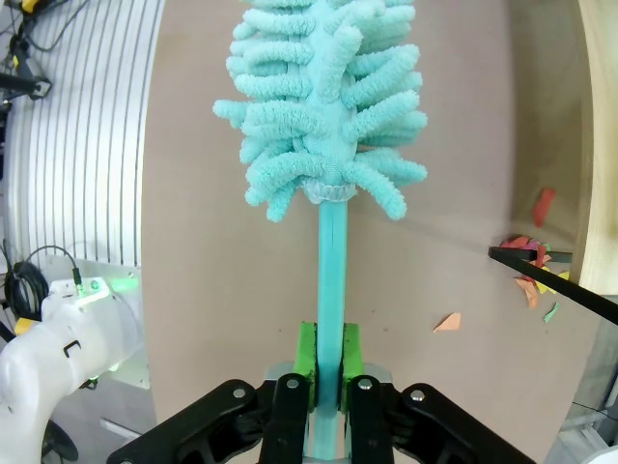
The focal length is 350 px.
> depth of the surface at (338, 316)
Looks like 118 millimeters.
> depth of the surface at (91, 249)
Looks like 548 millimeters.
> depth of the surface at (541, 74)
Looks like 302 millimeters.
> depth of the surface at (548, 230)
Looks like 329 millimeters.
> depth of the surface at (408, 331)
Looks like 363 millimeters.
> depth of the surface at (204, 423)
Looks like 85 millimeters.
